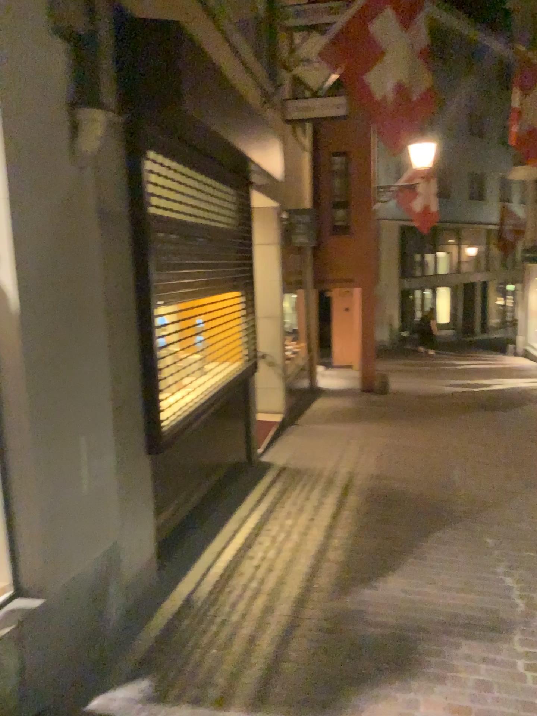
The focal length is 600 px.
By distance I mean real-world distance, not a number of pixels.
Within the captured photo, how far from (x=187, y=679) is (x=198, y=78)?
122 inches

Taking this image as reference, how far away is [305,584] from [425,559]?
90cm

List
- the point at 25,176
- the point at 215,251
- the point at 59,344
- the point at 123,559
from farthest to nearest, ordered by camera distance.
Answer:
the point at 215,251 → the point at 123,559 → the point at 59,344 → the point at 25,176

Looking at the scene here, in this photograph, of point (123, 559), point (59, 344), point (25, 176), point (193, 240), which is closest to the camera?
point (25, 176)

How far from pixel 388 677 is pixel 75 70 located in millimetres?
3037

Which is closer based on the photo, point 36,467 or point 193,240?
point 36,467

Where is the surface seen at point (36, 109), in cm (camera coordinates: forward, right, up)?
(238, -92, 96)

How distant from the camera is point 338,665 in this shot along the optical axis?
8.98 ft

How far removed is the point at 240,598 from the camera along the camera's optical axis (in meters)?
3.36

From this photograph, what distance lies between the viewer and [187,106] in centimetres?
356

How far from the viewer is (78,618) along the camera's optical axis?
2.70 meters

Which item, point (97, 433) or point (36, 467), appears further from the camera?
point (97, 433)

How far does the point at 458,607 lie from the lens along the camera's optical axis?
130 inches

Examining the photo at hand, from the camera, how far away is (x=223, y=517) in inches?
181

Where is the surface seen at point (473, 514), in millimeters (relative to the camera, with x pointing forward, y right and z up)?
(4766, 1638, -1312)

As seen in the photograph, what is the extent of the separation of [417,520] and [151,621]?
232 centimetres

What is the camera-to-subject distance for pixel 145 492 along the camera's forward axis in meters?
3.47

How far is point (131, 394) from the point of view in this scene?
10.8ft

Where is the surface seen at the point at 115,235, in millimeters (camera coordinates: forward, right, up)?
(3113, -795, 600)

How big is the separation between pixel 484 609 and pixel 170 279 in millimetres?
2648

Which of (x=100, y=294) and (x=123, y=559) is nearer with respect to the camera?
(x=100, y=294)

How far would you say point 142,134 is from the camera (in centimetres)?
331

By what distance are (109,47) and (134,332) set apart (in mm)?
1439
